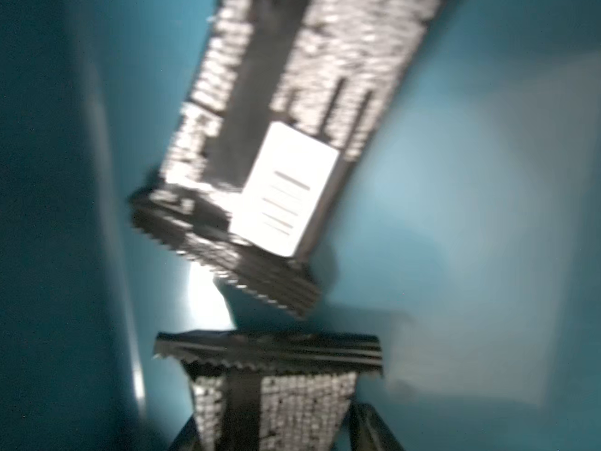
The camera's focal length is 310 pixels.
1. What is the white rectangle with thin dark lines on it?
A label printed on a wrapper
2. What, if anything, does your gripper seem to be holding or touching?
A dark wrapped packet at the bottom edge seems to be between your dark fingertips.
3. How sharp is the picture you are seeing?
The picture is rather blurry, with fine print too soft to read.
